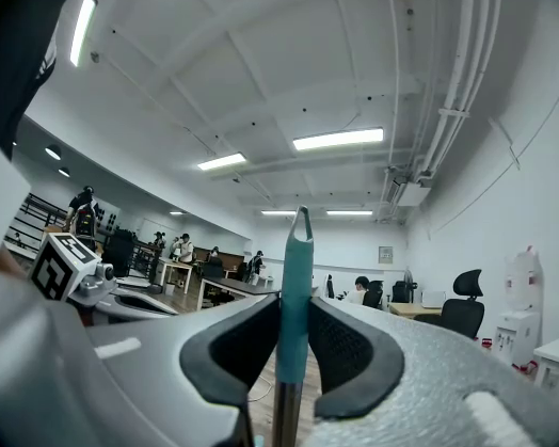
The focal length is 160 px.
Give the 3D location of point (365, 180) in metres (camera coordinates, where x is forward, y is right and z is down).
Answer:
(3.473, 2.047, -1.027)

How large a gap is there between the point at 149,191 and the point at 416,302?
6.729 meters

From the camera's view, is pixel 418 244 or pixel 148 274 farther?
pixel 148 274

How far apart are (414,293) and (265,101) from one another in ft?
17.033

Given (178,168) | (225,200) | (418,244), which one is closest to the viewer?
(418,244)

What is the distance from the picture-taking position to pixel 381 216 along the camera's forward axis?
4.411 meters

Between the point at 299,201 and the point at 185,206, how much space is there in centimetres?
328.5

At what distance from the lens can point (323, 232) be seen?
5.472 metres

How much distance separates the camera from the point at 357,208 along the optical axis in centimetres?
434.5

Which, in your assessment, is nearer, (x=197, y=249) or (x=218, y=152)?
(x=218, y=152)

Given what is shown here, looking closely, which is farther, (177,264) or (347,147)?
(177,264)

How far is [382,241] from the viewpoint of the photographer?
4504 millimetres

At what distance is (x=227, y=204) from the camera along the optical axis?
5389 mm

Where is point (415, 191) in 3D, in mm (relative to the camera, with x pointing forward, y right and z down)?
(2429, 2571, -605)

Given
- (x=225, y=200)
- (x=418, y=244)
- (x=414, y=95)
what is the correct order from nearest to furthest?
(x=414, y=95), (x=418, y=244), (x=225, y=200)

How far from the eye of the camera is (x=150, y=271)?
11.189ft

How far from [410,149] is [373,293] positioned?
2504 millimetres

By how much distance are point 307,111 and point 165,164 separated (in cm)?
354.6

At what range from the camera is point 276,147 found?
326.5 centimetres

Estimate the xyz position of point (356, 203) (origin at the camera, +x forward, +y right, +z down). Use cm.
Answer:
(404.5, 208.6, -54.9)

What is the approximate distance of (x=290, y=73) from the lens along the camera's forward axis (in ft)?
5.845

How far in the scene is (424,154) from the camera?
6.394ft

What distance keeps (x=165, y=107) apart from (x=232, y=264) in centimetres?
520.0
